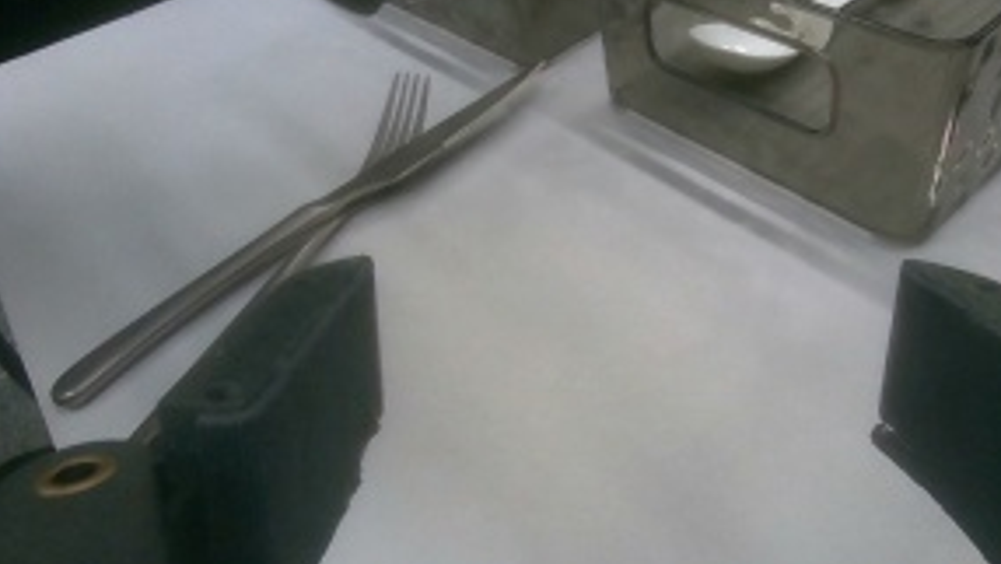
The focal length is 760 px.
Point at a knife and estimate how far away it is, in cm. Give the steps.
Position in the image: (453, 134)
Edges: (53, 400), (545, 64)
Apparent span = √((545 - 53)² + (400 - 64)²) = 596 px
Real span ≈ 23.5 cm
Depth = focal length · real span / apparent span = 760 · 23.5 / 596 = 30.0 cm
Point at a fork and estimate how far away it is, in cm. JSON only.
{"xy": [145, 334], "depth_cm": 26.9}
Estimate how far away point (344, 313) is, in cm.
8.8
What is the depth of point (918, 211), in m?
0.241
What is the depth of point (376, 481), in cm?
21.7
